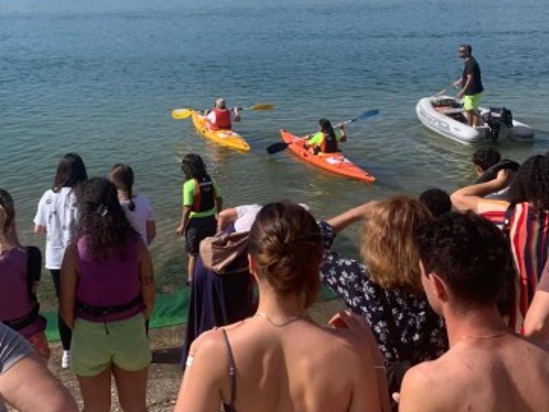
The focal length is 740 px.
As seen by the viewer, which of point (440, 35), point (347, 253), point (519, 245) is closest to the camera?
point (519, 245)

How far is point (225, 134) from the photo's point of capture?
1823cm

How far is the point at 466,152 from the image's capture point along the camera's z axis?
17.5m

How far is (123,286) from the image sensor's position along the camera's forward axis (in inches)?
160

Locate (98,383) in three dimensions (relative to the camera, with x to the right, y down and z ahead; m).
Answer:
(-1.02, 1.02, 4.27)

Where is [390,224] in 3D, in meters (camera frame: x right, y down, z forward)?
(0.47, 0.07, 3.13)

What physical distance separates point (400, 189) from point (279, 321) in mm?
12730

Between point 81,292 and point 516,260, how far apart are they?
225 centimetres

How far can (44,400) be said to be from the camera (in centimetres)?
233

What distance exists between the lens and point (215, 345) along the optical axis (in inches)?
95.9

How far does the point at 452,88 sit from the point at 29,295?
25.7 meters

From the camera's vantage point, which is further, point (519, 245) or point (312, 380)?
point (519, 245)

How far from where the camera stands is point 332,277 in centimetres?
318

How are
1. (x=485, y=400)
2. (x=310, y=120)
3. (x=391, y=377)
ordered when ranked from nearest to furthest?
(x=485, y=400)
(x=391, y=377)
(x=310, y=120)

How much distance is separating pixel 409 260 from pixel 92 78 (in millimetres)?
31727

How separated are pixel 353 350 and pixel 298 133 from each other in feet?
60.4

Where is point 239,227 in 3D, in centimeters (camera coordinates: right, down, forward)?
(-18, 10, 367)

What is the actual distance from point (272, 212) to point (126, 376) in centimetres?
215

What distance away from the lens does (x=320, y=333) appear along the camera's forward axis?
250cm

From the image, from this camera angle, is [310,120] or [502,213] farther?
[310,120]

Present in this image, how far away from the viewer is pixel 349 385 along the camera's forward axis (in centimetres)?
250

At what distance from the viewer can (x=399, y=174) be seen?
52.4 feet

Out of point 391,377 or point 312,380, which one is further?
point 391,377
